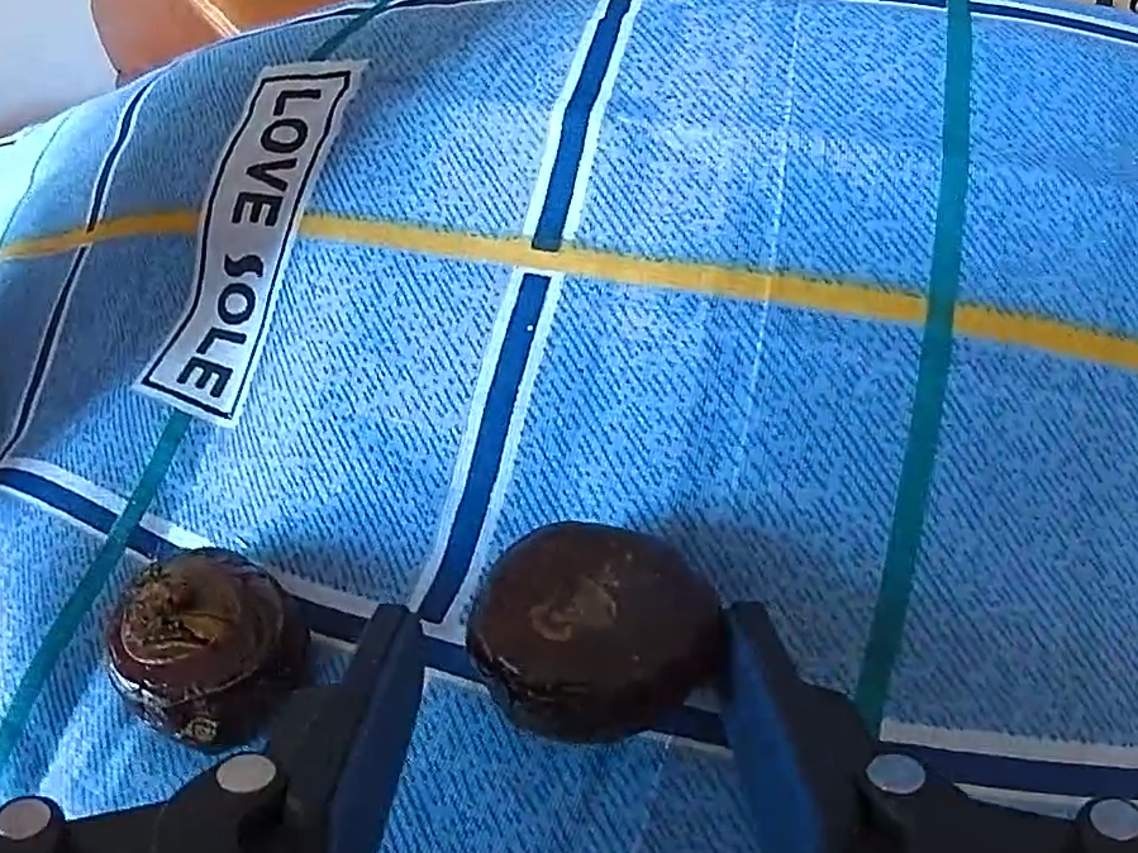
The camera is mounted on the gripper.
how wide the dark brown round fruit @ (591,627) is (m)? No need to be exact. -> It measures about 0.03 metres.
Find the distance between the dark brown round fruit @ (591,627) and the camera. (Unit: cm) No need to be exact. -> I'd say 11 centimetres.
